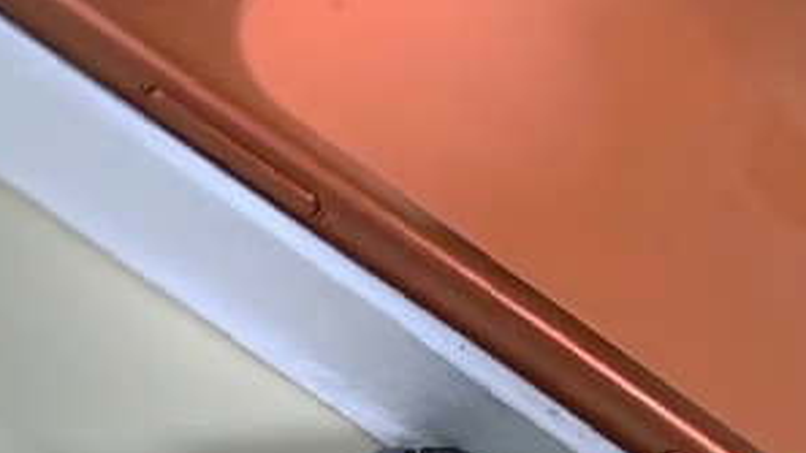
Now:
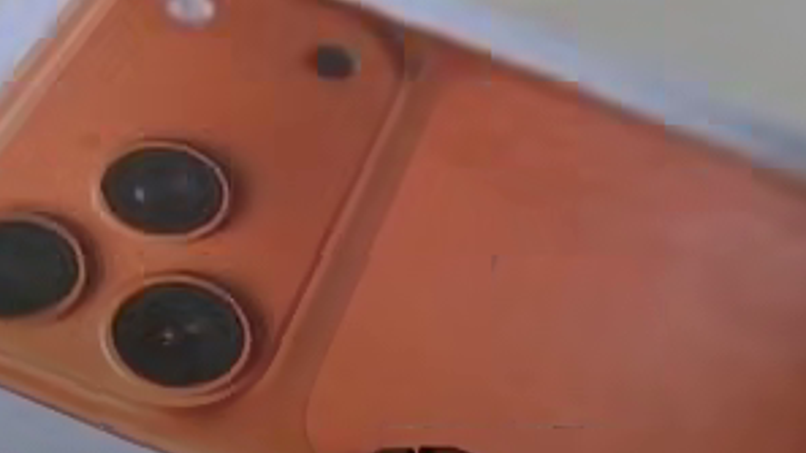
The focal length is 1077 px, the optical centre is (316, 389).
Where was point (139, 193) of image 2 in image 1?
out of view
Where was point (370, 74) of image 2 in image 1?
out of view
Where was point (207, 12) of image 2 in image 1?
out of view
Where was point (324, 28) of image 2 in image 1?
out of view
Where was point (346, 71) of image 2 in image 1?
out of view
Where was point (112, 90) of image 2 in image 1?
out of view
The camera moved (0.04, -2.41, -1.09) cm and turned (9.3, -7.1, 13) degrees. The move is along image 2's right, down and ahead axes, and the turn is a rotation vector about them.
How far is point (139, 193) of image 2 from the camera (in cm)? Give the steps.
Same point in image 1: out of view, so can't triangulate
Estimated depth ≈ 12.3 cm
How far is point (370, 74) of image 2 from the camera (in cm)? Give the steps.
Same point in image 1: out of view, so can't triangulate
Estimated depth ≈ 13.7 cm
